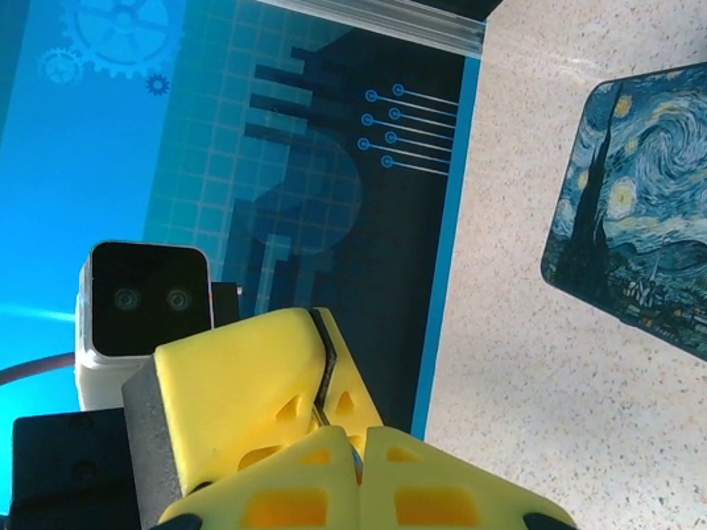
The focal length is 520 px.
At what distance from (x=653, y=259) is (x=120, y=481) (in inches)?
9.64

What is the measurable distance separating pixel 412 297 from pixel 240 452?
675mm

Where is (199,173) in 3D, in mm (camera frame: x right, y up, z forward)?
(-211, 126, 707)

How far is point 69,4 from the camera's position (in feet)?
2.221

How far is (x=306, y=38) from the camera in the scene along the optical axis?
744 millimetres

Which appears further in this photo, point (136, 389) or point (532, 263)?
point (532, 263)

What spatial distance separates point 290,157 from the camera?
0.735 m

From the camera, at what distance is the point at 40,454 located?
13.7cm

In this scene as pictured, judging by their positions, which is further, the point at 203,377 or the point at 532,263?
the point at 532,263

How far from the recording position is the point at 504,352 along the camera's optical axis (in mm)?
516

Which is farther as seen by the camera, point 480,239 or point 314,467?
point 480,239

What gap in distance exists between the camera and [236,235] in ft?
2.347

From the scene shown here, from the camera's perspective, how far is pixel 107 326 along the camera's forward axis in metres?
0.170

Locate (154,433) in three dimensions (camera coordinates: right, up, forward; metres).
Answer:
(-0.043, -0.037, 0.112)

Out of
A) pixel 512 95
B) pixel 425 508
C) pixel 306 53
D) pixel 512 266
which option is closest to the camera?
pixel 425 508

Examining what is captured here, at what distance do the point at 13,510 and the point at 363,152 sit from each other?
2.221 ft

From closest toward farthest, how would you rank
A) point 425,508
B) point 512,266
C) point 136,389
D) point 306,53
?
point 425,508, point 136,389, point 512,266, point 306,53

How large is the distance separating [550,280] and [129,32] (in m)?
0.648

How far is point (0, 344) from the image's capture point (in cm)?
64.3

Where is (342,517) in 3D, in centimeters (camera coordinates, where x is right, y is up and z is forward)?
(-0.1, -3.1, 6.3)

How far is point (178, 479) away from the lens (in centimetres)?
9.7

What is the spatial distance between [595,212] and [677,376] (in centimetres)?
11.5

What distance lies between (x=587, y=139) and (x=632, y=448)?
8.01 inches
